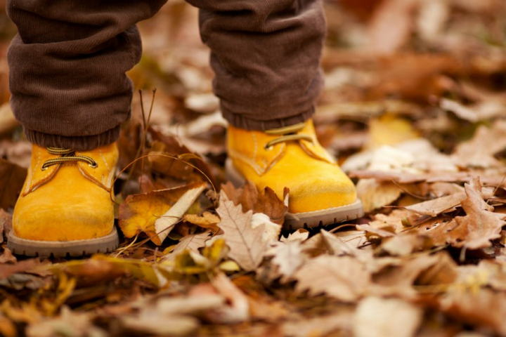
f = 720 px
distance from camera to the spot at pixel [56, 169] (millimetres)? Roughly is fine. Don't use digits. four hundred eighty millimetres
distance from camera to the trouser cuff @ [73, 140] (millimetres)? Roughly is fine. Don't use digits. four hundred eighty-five millimetres
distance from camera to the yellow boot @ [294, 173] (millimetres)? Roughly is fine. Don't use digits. five hundred thirteen millimetres
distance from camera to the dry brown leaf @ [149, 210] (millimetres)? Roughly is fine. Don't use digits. four hundred ninety-four millimetres
